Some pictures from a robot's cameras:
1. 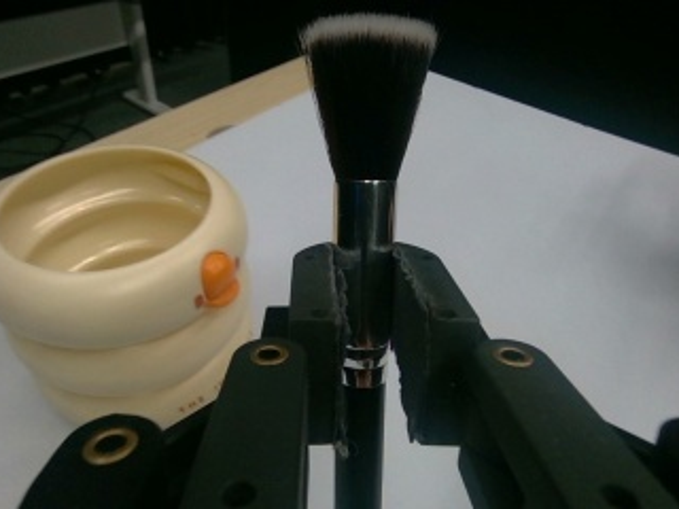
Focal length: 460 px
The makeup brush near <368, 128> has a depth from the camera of 8.5cm.
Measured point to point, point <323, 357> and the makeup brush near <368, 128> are 4.2cm apart.
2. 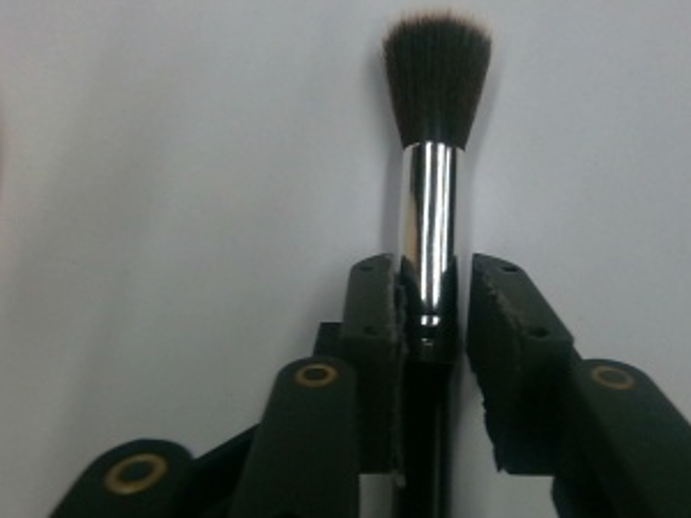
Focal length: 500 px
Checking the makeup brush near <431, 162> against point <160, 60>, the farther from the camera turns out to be point <160, 60>.
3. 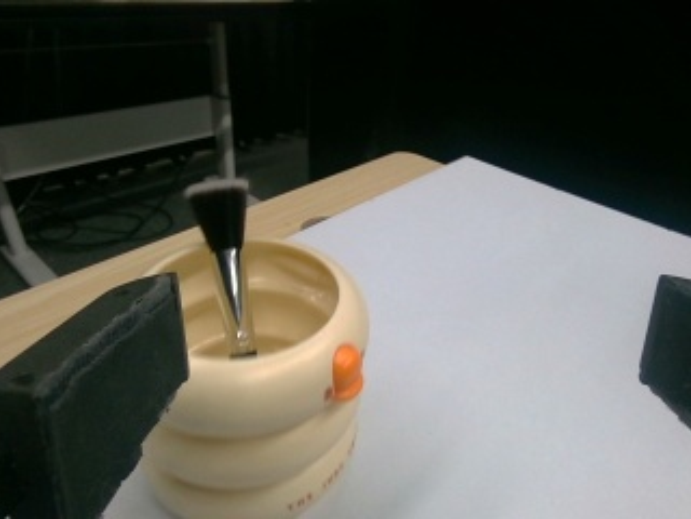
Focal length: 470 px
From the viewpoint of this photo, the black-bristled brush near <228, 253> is 20.9cm away.
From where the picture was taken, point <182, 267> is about 21.9cm away.
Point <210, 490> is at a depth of 19.0cm.
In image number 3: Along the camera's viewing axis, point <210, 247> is 21.0cm out.
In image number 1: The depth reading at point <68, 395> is 18.4cm.
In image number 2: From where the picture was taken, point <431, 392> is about 8.7cm away.
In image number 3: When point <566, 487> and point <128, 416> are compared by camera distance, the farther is point <566, 487>.
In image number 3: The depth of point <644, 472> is 24.7cm.
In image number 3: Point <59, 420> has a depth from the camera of 5.7cm.
